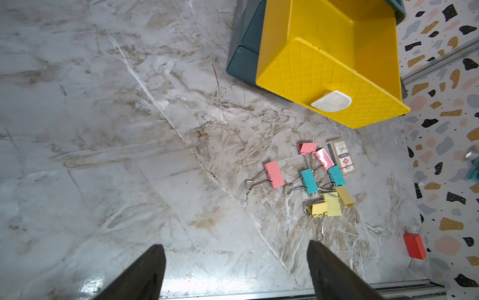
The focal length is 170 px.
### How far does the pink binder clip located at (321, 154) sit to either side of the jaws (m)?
0.212 meters to the right

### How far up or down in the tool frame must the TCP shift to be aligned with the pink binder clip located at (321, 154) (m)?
0.097 meters down

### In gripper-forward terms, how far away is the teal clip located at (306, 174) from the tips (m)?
0.258 meters

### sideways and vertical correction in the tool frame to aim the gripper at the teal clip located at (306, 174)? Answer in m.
0.158 meters to the right; 0.116 meters down

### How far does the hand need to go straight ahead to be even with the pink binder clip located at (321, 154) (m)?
0.311 meters

